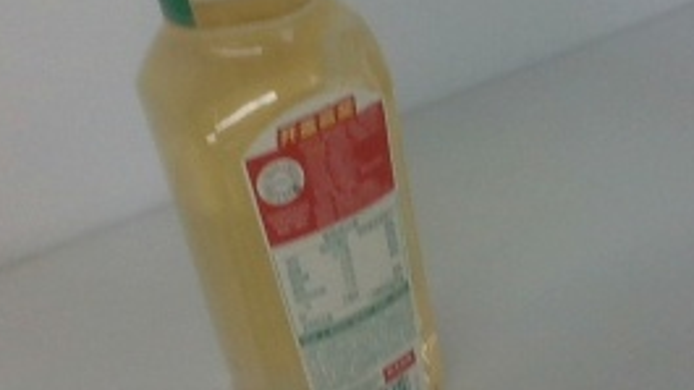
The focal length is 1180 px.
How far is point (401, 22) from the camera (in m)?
0.537
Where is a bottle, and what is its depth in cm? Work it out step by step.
Position in the image: (265, 77)
Edges: (155, 138), (382, 64)
Size in pixels = √((382 − 155)² + (138 − 64)²) = 239 px
True size ≈ 6.3 cm
Distance from the camera = focal length × true size / size in pixels = 1180 × 6.3 / 239 = 31.1 cm
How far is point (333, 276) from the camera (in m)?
0.330
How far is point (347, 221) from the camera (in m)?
0.323
